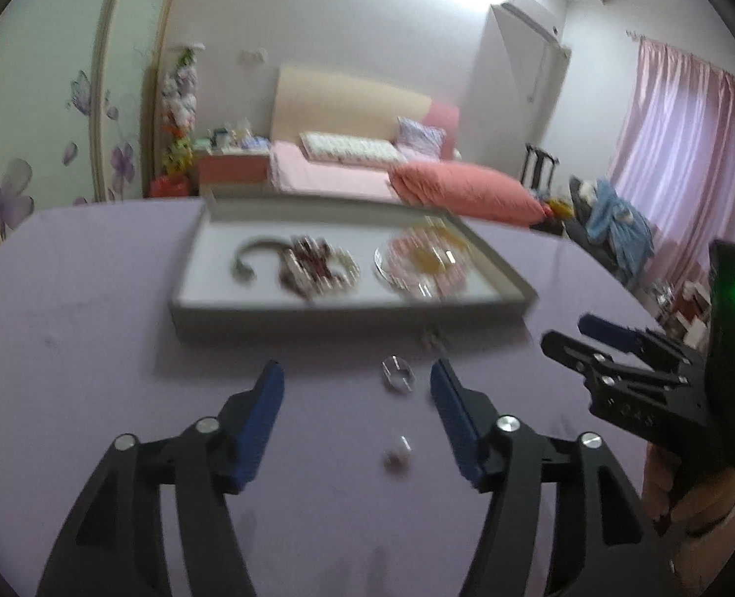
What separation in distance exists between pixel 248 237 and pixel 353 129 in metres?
2.025

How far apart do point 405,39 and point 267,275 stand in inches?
94.55

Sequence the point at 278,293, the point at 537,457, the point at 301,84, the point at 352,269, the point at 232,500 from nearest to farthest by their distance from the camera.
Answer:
the point at 537,457
the point at 232,500
the point at 278,293
the point at 352,269
the point at 301,84

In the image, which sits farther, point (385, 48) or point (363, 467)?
point (385, 48)

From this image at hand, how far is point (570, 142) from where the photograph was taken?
7.111 ft

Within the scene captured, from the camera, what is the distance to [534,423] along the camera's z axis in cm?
19.3

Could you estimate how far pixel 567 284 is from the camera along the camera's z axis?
415 mm

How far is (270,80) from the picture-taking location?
1591 mm

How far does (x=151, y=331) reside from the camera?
179 mm

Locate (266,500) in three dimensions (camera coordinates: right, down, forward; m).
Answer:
(-0.049, 0.102, 0.120)

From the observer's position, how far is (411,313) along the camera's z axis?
0.740 ft

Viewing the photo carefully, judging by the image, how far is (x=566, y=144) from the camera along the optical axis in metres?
2.216

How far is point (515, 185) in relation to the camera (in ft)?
4.423

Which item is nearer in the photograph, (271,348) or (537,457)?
(537,457)

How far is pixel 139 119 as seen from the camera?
120.7 cm

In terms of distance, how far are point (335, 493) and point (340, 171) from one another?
1.663 meters

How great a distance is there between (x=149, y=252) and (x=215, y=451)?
271 mm

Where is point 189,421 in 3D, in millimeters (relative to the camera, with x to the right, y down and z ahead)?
(-101, 71, 141)

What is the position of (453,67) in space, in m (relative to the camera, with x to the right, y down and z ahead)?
(0.731, -1.901, 1.880)

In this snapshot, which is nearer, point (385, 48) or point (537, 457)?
point (537, 457)

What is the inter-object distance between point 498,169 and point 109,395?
3.240 meters

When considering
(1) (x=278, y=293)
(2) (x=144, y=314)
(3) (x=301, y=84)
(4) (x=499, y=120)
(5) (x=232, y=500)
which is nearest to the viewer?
(5) (x=232, y=500)
